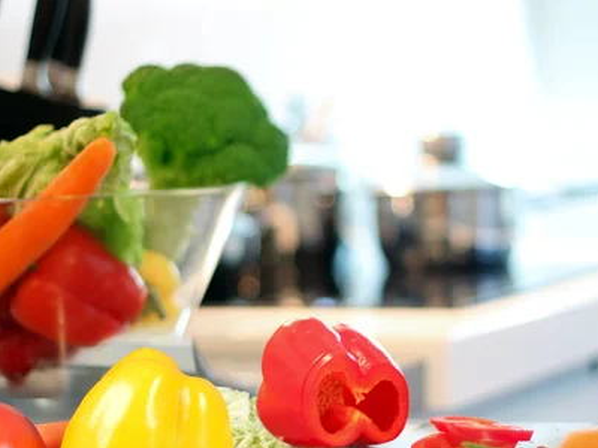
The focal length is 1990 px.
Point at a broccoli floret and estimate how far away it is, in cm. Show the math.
Pixel: (202, 127)
Edge pixels: (123, 90), (286, 165)
Size in the image = √((286 - 123)² + (165 - 90)²) = 179 px
Actual size ≈ 12.6 cm
Depth = focal length × actual size / size in the image = 1990 × 12.6 / 179 = 140.1 cm
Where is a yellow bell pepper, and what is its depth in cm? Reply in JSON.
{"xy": [147, 444], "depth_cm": 96.6}
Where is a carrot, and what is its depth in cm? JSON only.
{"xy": [33, 229], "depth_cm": 120.7}
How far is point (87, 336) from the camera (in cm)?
127.7
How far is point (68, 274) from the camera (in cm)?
124.1
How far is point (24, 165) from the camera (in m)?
1.265
